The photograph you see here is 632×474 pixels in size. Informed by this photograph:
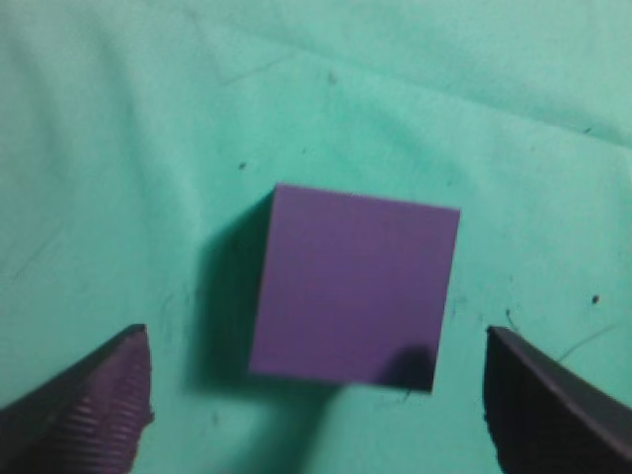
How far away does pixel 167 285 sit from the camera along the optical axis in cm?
19.1

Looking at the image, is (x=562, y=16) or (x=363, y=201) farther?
(x=562, y=16)

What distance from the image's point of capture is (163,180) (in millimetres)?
189

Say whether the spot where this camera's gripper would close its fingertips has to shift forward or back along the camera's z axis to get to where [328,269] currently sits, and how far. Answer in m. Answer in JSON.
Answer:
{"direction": "forward", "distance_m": 0.022}

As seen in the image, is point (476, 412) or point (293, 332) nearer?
point (293, 332)

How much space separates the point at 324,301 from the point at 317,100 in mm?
86

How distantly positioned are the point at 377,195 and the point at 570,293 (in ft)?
0.29

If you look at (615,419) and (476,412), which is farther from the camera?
(476,412)

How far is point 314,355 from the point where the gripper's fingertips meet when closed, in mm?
26

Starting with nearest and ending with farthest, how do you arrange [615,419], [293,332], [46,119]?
1. [615,419]
2. [293,332]
3. [46,119]

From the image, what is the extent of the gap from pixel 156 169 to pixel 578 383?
0.16 meters

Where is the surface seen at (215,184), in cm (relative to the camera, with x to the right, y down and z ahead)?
(-4.0, -1.4, 19.0)

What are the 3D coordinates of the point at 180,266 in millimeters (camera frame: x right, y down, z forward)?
(-54, 19, 191)

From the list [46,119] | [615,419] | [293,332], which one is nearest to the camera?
[615,419]

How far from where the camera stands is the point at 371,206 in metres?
0.14

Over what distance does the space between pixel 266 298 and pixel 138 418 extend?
0.05m

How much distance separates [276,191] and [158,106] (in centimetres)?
7.6

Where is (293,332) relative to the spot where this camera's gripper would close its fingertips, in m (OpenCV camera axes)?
(-0.006, 0.008, 0.021)

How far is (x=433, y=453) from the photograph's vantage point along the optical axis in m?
0.20

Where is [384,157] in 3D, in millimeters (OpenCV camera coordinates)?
(27, -25, 194)

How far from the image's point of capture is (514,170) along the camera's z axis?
0.20 metres

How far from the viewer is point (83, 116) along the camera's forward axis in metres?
0.19

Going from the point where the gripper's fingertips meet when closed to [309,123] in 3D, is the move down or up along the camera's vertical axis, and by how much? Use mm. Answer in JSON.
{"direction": "up", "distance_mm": 63}

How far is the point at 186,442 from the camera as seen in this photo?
19.4 centimetres

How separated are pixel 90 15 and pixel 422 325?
0.545 feet

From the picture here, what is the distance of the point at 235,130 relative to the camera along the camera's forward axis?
19.0 cm

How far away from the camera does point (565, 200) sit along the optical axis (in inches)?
7.83
